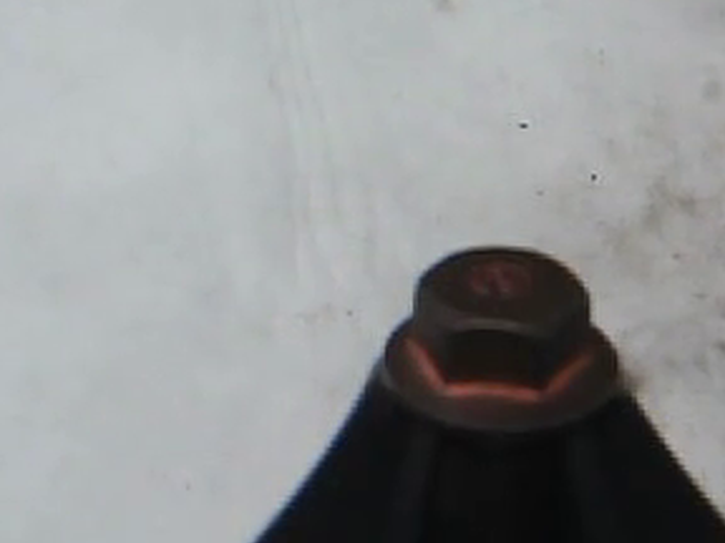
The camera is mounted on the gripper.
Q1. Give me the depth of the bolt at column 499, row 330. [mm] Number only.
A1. 99

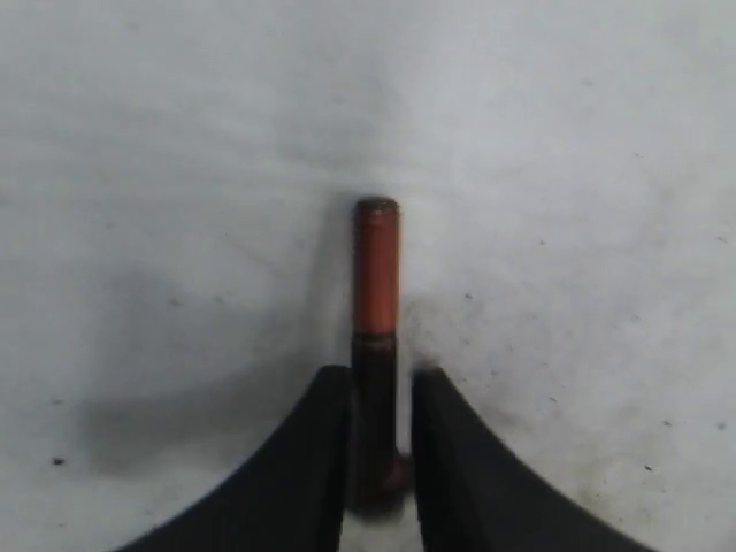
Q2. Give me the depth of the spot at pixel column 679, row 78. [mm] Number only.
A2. 112

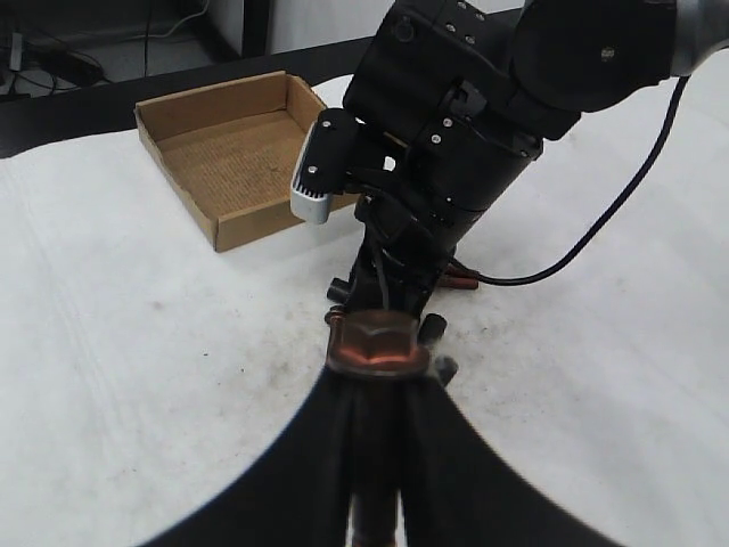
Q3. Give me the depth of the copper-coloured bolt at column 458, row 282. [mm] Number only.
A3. 476

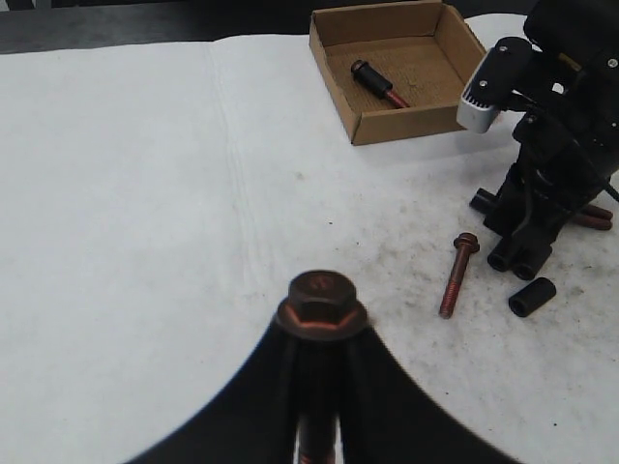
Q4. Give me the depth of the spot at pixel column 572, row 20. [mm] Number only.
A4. 303

